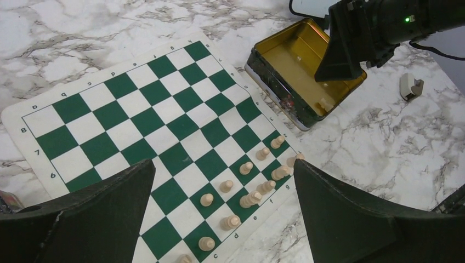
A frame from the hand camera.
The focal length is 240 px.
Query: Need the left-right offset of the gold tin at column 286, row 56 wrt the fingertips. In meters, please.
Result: 0.116 m to the right
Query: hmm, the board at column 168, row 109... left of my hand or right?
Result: left
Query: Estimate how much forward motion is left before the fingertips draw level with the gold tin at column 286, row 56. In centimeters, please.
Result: around 35.2 cm
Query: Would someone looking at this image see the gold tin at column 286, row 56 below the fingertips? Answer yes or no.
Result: no
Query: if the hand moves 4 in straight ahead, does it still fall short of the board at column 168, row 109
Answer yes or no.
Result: yes
